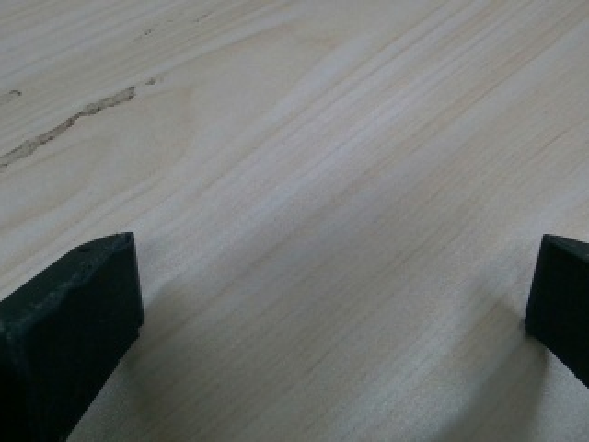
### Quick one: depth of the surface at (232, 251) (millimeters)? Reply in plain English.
Along the camera's viewing axis, the surface at (232, 251) is 108 millimeters out.

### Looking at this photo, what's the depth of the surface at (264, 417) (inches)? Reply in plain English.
The range from the camera to the surface at (264, 417) is 3.6 inches.

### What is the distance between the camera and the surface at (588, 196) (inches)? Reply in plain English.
The depth of the surface at (588, 196) is 4.6 inches.

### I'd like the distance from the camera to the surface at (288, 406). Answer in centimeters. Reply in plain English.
The surface at (288, 406) lies at roughly 9.2 centimeters from the camera.

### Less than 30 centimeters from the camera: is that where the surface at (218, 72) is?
yes

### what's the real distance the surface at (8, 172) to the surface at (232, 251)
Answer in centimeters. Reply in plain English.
A string stretched from the surface at (8, 172) to the surface at (232, 251) would measure 7.3 centimeters.

